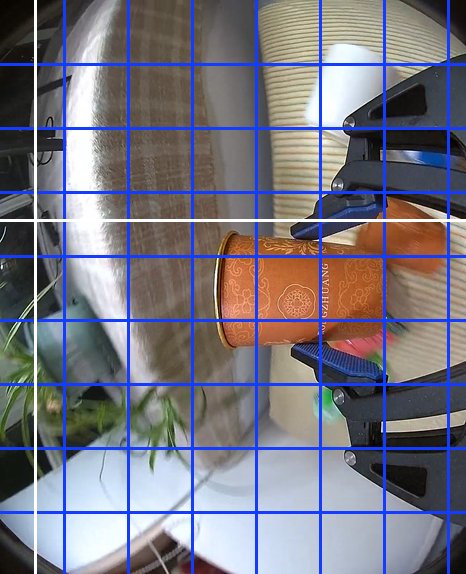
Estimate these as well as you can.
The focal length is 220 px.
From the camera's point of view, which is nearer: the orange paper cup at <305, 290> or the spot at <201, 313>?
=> The orange paper cup at <305, 290>
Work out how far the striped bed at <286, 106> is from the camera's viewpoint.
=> 18.7 cm
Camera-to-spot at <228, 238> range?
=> 10.9 cm
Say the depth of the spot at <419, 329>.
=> 19.8 cm
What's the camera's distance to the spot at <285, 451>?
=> 43.8 cm
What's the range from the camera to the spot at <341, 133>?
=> 12.4 cm
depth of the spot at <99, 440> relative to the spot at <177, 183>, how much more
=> 25.6 cm
